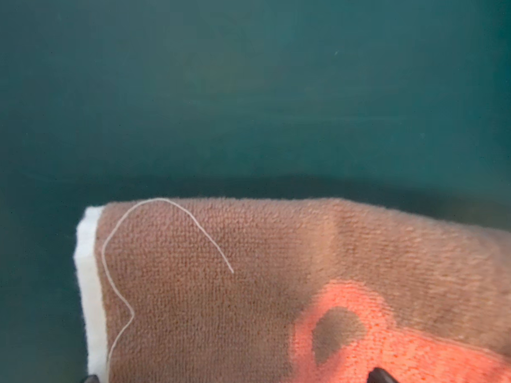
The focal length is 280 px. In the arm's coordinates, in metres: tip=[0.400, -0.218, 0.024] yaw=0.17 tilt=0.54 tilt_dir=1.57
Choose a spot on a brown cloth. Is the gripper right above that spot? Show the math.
Brown cloth: pixel (204, 316)
Spot straight below the gripper: (227, 361)
Offset right in the picture ~ -0.008 m
Offset up in the picture ~ 0.017 m
Picture right, in the arm's axes = (cos(yaw), sin(yaw)) = (cos(0.17), sin(0.17)) = (0.986, 0.169)
Picture up, in the arm's axes = (-sin(yaw), cos(yaw)) = (-0.169, 0.986)
Move = offset right * picture right + offset up * picture up = -0.008 * (0.986, 0.169) + 0.017 * (-0.169, 0.986) = (-0.011, 0.015) m
Goal = tip + move = (0.400, -0.218) + (-0.011, 0.015) = (0.389, -0.203) m
Distance to move = sqrt((-0.011)**2 + 0.015**2) = 0.019 m
Lined up (within 0.02 m)? 0.019 < 0.02, so yes
